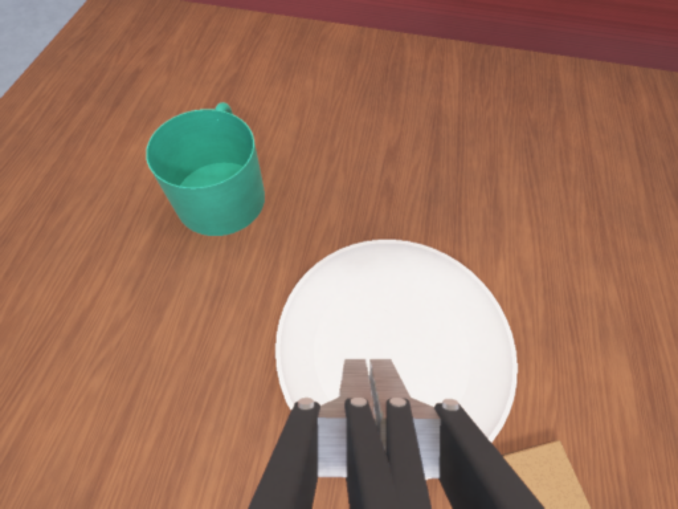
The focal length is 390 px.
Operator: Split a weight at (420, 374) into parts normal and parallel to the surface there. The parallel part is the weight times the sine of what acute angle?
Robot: 0°.
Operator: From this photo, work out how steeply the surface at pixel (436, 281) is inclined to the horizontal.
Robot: 32°.
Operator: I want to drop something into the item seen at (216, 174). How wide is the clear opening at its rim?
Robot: 0.09 meters.
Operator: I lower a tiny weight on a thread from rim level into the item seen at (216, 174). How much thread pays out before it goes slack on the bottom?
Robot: 0.07 meters.
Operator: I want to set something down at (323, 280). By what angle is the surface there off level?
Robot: 39°.
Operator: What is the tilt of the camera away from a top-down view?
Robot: 29°.
